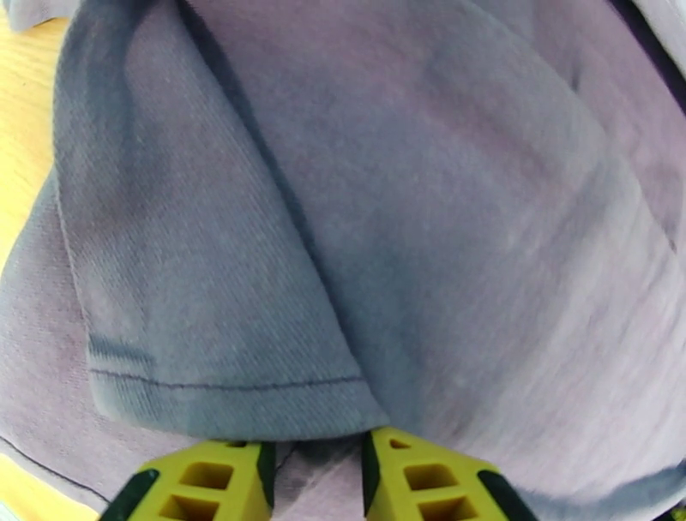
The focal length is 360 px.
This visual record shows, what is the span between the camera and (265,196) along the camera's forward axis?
8.5cm

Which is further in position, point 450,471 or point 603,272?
point 603,272

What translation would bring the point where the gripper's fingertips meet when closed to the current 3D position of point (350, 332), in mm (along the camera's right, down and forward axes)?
(5, -30, 4)

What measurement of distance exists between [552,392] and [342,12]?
137mm

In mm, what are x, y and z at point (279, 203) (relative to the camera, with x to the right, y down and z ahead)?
(-10, -15, 86)

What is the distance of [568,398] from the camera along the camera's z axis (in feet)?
0.317

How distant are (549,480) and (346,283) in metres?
0.118

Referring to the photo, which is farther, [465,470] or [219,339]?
[219,339]

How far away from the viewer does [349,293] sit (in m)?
0.093

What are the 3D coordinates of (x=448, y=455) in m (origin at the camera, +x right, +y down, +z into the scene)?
(0.028, 0.043, 0.068)

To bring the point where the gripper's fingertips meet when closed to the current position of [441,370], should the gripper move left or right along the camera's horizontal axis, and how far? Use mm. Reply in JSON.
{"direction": "right", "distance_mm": 32}

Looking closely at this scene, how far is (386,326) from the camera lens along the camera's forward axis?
3.70 inches

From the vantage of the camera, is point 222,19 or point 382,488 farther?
point 222,19

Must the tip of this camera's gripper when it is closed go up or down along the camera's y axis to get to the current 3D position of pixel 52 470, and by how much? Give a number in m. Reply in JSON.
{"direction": "down", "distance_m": 0.050}

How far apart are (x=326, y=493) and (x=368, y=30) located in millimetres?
141

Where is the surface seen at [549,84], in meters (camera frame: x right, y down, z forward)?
(0.073, -0.057, 0.085)

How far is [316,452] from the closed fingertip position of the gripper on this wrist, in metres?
0.009

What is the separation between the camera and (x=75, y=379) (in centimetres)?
10.1

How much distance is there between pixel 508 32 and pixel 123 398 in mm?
155

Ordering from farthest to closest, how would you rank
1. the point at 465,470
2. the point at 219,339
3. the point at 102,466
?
the point at 102,466 > the point at 219,339 > the point at 465,470

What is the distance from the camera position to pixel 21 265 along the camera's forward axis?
97 millimetres

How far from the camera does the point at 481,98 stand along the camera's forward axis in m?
0.089

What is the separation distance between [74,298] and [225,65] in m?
0.087

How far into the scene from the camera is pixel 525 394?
97mm

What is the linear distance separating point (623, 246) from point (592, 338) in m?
0.034

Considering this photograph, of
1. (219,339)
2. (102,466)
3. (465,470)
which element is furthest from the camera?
(102,466)

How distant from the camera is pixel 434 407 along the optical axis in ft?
0.319
